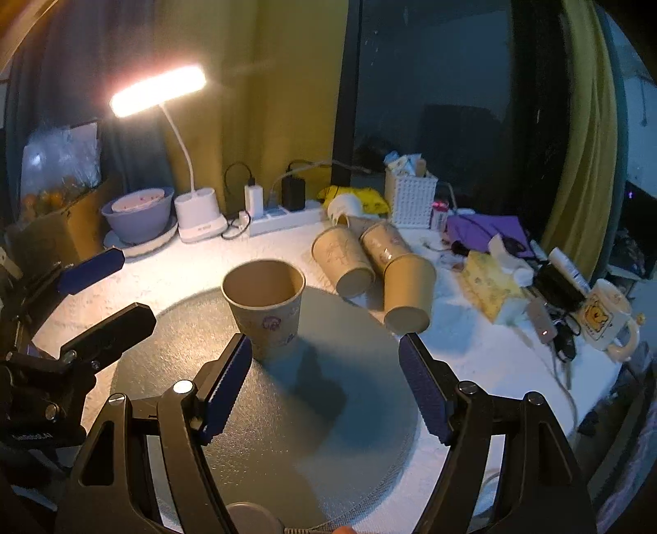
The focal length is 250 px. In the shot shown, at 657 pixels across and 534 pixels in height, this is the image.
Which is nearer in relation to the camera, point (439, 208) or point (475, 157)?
point (439, 208)

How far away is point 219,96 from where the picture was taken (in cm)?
36.7

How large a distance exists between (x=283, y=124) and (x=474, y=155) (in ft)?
2.668

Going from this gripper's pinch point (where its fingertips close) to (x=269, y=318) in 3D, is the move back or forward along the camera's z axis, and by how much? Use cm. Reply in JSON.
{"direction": "forward", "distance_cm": 6.5}

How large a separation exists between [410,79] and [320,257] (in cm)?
64.4

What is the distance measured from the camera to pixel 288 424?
0.183m

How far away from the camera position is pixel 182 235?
0.446 meters

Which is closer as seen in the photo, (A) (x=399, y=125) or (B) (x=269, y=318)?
(B) (x=269, y=318)

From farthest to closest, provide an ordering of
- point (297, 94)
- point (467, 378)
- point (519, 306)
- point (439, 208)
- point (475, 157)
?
point (475, 157) → point (439, 208) → point (297, 94) → point (519, 306) → point (467, 378)

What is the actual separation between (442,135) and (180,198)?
0.820 m

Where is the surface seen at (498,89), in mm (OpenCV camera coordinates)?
(734, -762, 671)

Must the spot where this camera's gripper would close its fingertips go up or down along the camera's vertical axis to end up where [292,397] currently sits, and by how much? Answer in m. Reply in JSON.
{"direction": "down", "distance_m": 0.079}

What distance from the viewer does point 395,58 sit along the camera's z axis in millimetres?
509

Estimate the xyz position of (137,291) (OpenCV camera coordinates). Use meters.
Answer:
(-0.288, 0.035, 0.308)

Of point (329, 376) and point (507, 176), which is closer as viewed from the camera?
point (329, 376)

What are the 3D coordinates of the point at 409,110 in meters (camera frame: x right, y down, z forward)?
(0.250, -0.474, 0.619)

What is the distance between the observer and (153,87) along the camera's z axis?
0.231 metres

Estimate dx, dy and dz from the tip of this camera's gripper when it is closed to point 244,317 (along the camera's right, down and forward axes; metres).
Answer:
(-0.067, 0.002, 0.065)

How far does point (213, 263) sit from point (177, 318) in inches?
5.40

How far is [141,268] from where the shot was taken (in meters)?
0.360

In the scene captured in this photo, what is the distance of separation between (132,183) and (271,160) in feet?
1.182

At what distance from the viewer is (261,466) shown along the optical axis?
0.149 metres

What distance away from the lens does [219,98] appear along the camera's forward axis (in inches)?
14.63

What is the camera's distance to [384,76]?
1.743ft

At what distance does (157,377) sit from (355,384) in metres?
0.203

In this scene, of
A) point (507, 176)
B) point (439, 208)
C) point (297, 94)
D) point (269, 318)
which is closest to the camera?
point (269, 318)

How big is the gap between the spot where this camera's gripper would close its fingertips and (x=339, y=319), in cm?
17.0
